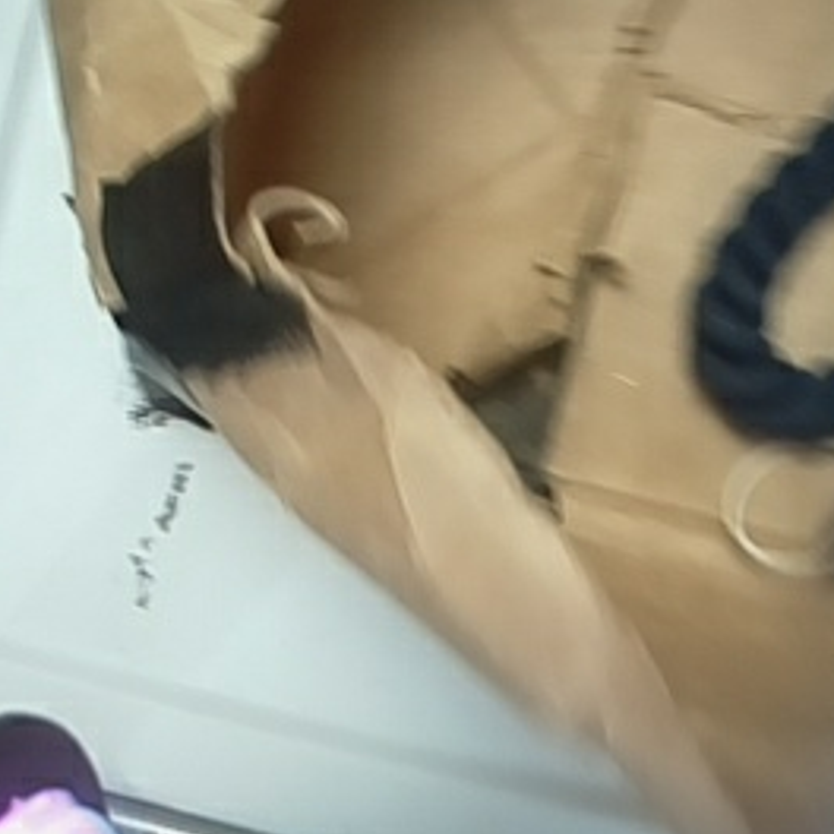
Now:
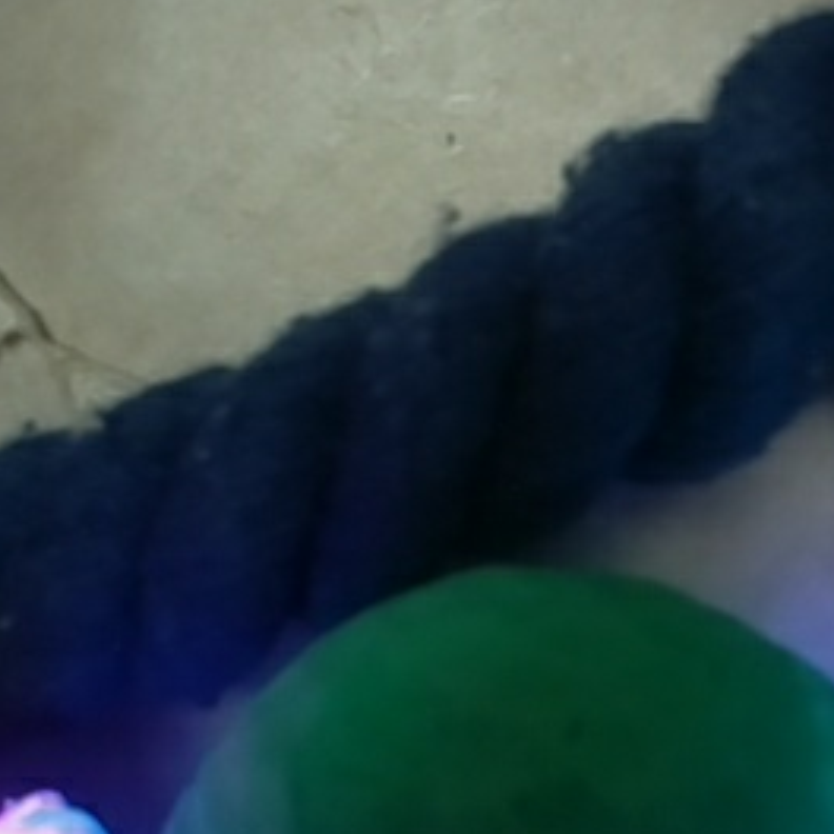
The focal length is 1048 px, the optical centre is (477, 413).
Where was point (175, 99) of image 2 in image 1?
[764, 39]
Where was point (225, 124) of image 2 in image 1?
[781, 41]
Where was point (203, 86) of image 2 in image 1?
[770, 33]
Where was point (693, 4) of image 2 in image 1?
out of view
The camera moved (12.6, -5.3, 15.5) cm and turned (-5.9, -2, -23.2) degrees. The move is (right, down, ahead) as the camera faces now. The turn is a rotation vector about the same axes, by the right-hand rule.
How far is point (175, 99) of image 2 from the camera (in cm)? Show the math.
In image 1: (764, 39)
Lens distortion: small
With the camera's turn undone = (764, 39) rotated by (5.9, 2, 23.2) degrees = (967, 71)
Parallax in x = 967 − 175 = 792 px
Pixels from centre = 967 − 477 = 490 px
Depth = (focal length × move right − pixels from centre × move ahead) / parallax = (1048 × 12.6 − 490 × 15.5) / 792 = (13204.8 − 7595) / 792 = 5609.8 / 792 = 7.1 cm
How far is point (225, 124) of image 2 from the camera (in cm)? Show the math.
In image 1: (781, 41)
Lens distortion: small
With the camera's turn undone = (781, 41) rotated by (5.9, 2, 23.2) degrees = (983, 80)
Parallax in x = 983 − 225 = 758 px
Pixels from centre = 983 − 477 = 506 px
Depth = (focal length × move right − pixels from centre × move ahead) / parallax = (1048 × 12.6 − 506 × 15.5) / 758 = (13204.8 − 7843) / 758 = 5361.8 / 758 = 7.1 cm
